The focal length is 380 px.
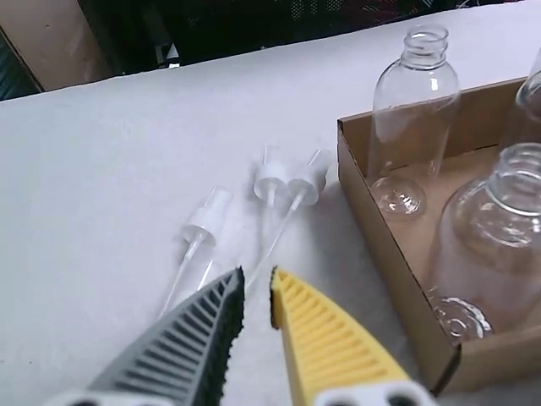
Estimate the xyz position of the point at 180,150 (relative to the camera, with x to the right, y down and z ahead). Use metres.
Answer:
(-0.080, -0.047, 0.334)

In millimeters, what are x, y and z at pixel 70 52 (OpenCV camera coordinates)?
(-720, -544, 1369)

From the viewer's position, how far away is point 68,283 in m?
0.246

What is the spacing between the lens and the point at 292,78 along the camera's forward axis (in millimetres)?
395

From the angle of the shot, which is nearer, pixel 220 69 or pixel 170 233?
pixel 170 233

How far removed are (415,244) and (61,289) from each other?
224 millimetres

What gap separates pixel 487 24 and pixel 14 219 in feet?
1.620

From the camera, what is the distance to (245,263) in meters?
0.239

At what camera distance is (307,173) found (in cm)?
26.5

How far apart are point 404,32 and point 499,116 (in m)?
0.207

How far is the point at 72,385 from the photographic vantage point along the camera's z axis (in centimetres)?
20.0

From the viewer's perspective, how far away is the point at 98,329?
0.221 metres

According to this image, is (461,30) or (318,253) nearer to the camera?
(318,253)

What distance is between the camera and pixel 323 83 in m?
0.381

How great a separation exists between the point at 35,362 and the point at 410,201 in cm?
24.2

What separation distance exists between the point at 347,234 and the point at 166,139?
194mm

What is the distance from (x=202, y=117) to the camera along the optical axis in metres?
0.366

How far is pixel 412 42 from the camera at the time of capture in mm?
179

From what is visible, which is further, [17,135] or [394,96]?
[17,135]

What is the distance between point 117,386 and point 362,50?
0.414 meters

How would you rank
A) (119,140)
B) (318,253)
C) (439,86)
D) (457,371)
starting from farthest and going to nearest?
(119,140)
(318,253)
(439,86)
(457,371)

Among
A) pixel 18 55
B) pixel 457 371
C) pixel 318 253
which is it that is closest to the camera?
pixel 457 371

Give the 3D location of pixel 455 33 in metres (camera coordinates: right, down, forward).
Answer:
(0.197, -0.183, 0.410)
